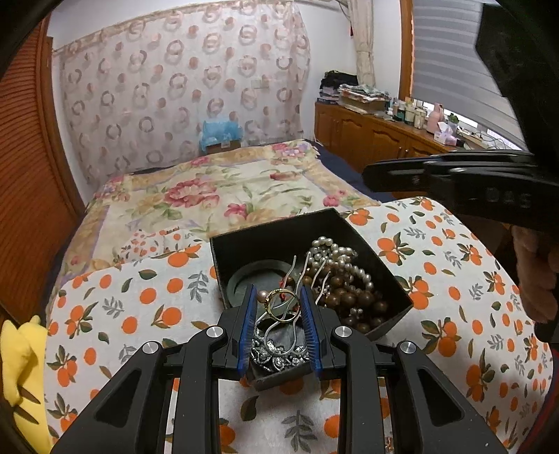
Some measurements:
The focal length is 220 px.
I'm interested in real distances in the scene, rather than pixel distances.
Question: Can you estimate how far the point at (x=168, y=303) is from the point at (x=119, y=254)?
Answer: 0.57 m

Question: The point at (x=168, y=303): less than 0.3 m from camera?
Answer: Yep

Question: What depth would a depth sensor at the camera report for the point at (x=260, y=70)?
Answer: 1.48 m

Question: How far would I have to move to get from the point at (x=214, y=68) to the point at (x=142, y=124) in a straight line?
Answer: 0.78 m

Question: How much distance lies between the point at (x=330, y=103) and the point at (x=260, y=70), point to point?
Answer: 0.73 m

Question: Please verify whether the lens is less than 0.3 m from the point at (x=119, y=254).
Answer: Nope

